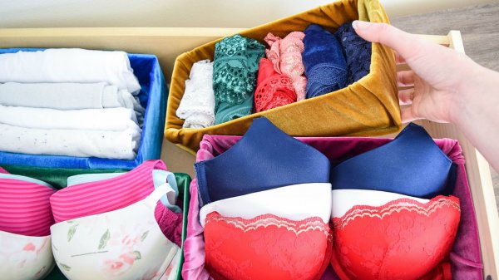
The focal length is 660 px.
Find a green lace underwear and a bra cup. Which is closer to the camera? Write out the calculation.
Green lace underwear: pixel (235, 68), depth ≈ 85.7 cm
Bra cup: pixel (259, 164), depth ≈ 77.5 cm
Comparison: 77.5 < 85.7
Closer: bra cup
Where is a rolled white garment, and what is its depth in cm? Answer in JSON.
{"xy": [198, 97], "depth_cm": 88.3}
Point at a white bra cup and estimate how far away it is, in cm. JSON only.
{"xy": [276, 203], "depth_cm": 76.7}
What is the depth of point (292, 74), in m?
0.853
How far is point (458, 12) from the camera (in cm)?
99.4
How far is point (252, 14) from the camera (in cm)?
102.1
